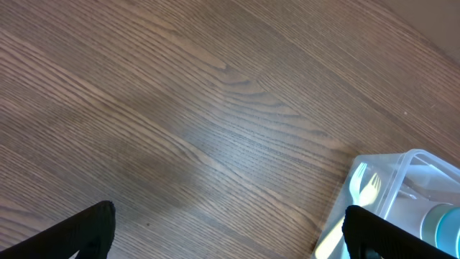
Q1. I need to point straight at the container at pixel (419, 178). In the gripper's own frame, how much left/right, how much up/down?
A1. right by 11.1 in and down by 5.7 in

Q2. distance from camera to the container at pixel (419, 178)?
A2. 13.6 in

